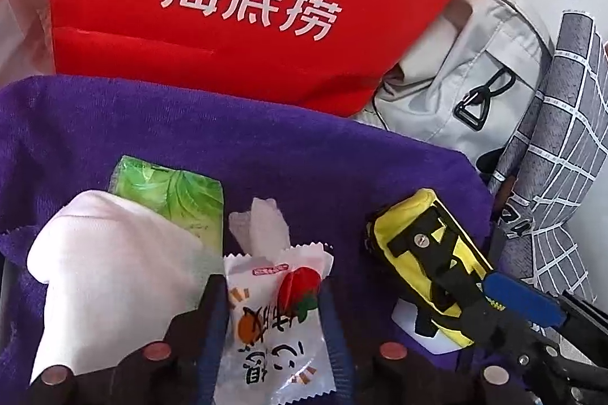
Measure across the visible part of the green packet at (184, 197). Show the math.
True size ≈ 5.9 cm
Opposite edges: (119, 161), (223, 220)
Size in pixels = √((223 − 119)² + (220 − 161)²) = 120 px
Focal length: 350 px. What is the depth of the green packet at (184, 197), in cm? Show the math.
Depth = focal length × true size / size in pixels = 350 × 5.9 / 120 = 17.2 cm
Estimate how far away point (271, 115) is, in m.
0.204
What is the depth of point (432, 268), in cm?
18.7
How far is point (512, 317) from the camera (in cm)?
12.4
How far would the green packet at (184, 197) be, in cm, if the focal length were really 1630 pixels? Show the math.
Depth = focal length × true size / size in pixels = 1630 × 5.9 / 120 = 80.1 cm
